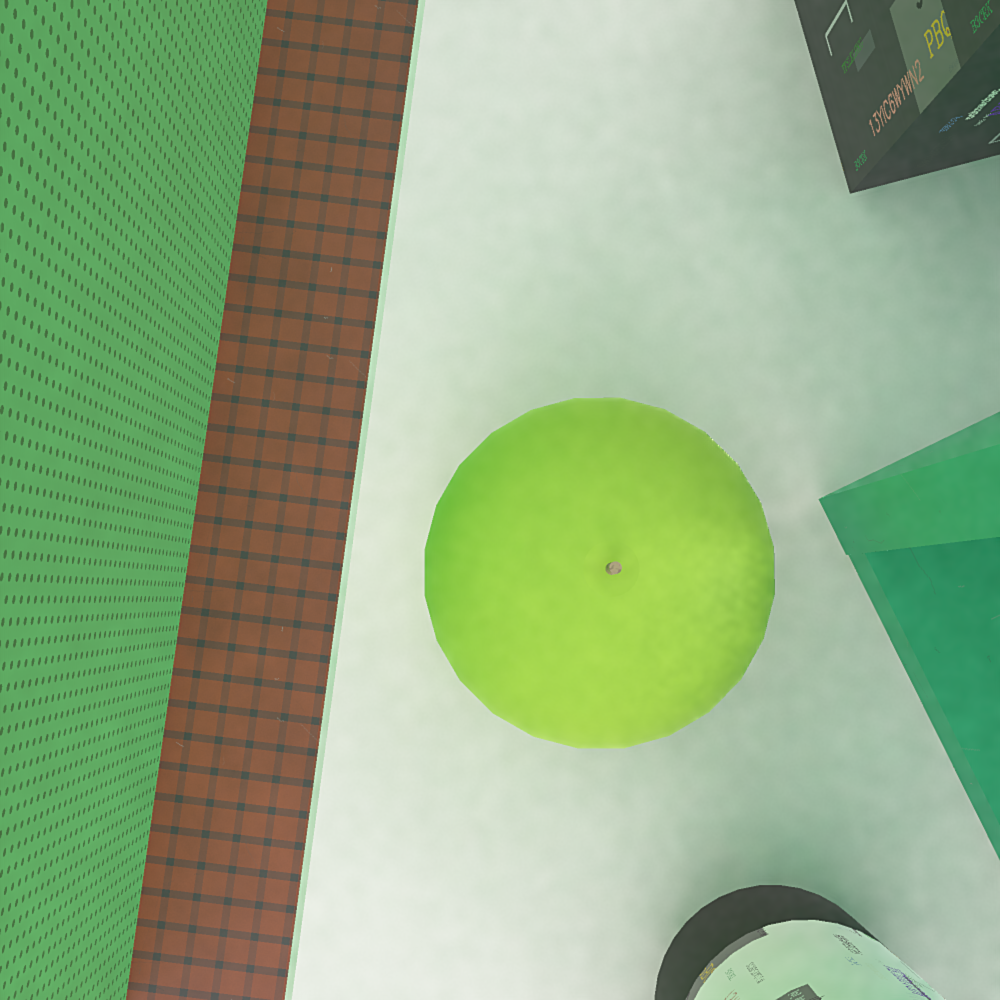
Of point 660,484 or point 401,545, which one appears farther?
point 401,545

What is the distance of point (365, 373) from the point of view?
1154mm

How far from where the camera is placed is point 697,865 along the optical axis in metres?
0.360

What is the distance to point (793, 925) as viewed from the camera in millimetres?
316

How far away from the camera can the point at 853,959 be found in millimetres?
285

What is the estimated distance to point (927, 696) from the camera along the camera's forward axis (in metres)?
0.355

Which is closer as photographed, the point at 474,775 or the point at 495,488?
the point at 495,488

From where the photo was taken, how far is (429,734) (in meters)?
0.362

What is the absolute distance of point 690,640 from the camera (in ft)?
0.969

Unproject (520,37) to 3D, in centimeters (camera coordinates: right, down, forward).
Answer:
(0.5, -12.3, 37.5)

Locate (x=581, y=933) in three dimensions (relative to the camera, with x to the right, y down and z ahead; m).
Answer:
(0.021, 0.110, 0.359)

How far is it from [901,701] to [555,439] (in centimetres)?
12.7

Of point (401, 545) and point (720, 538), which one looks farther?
point (401, 545)

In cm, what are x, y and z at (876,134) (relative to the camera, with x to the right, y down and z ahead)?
(9.1, -8.8, 34.1)

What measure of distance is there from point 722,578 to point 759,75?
0.152 m

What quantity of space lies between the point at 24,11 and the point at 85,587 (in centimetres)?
35.3

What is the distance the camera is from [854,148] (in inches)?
14.13

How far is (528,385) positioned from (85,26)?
0.484m

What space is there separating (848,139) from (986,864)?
18.8cm

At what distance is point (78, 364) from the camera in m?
0.798

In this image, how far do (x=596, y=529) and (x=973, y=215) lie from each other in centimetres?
15.5
